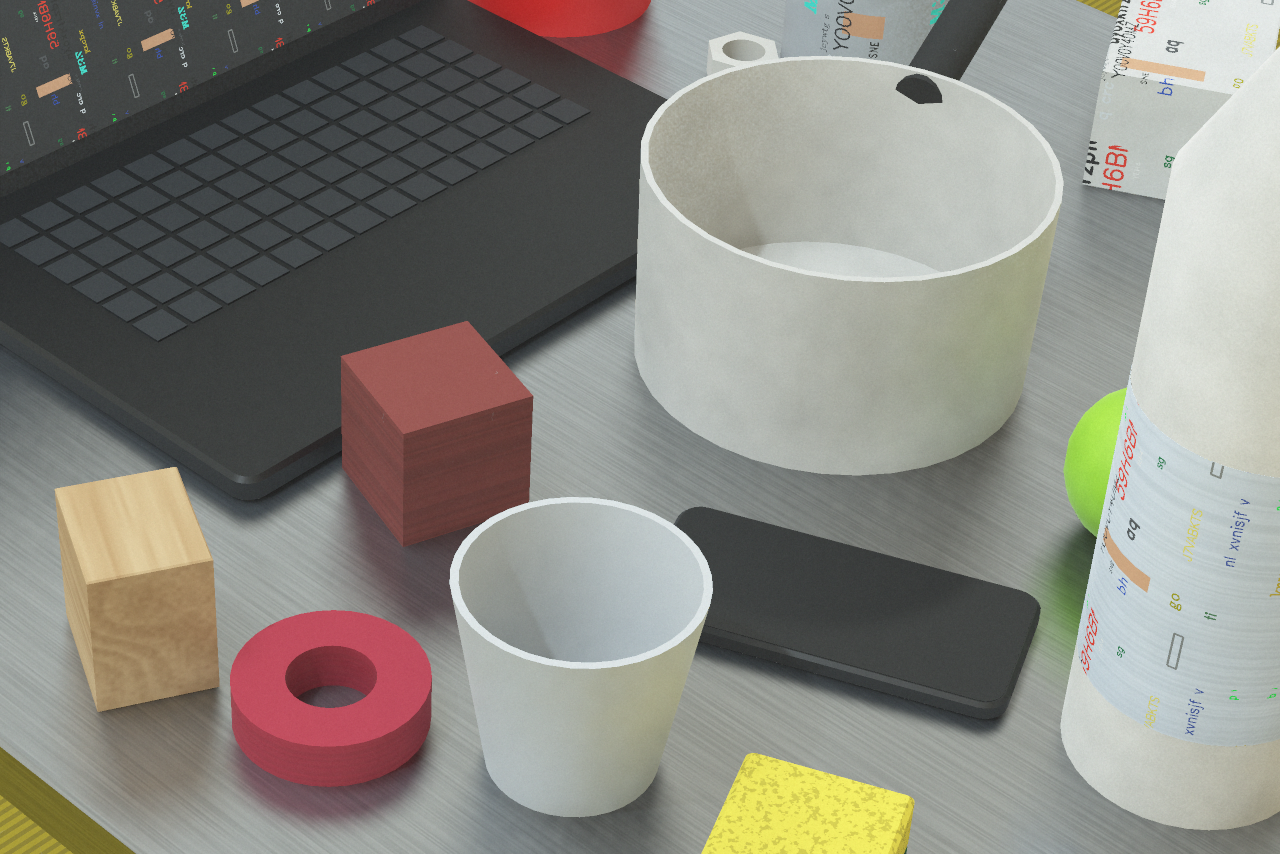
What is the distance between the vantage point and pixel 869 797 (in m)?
0.92

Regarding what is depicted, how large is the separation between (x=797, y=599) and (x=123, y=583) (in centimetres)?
25.0

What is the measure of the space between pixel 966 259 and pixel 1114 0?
80.53 inches

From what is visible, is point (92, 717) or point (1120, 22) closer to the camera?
point (92, 717)

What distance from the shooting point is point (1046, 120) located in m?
1.33

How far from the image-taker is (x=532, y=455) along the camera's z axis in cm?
110.1

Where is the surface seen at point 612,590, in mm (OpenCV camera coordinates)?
(-10, 57, 966)

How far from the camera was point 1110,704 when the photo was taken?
94.5 centimetres

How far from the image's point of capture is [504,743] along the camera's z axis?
0.93m

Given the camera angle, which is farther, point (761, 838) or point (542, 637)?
point (542, 637)

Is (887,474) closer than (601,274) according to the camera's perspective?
Yes

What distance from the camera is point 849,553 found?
3.447ft

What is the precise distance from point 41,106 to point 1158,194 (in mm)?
507

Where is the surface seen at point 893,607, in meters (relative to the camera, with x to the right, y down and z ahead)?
(0.094, 0.067, 1.027)

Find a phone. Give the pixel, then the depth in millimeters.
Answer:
(862,614), 1023 millimeters

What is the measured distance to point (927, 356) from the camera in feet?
3.52

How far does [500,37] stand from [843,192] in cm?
22.0

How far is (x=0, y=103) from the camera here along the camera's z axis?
47.20 inches
